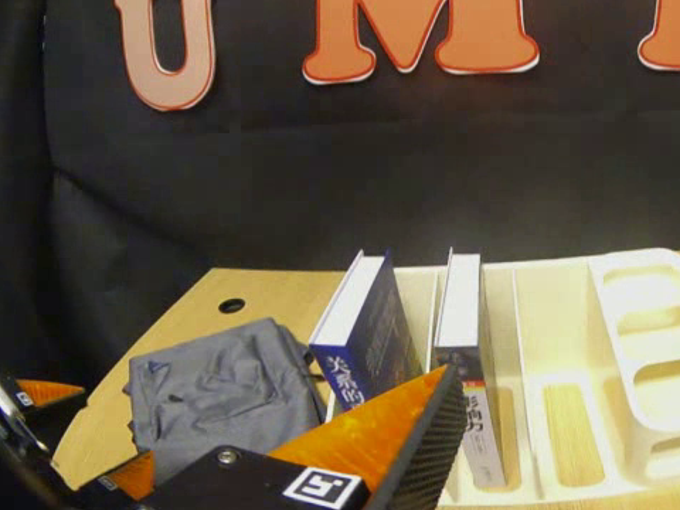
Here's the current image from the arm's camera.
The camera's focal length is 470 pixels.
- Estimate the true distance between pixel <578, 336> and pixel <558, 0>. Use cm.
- My estimate is 55.6 cm.
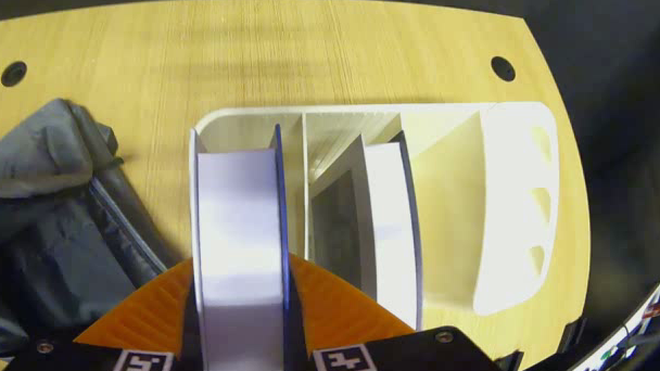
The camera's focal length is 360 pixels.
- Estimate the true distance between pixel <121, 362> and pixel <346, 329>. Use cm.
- My estimate is 6.5 cm.
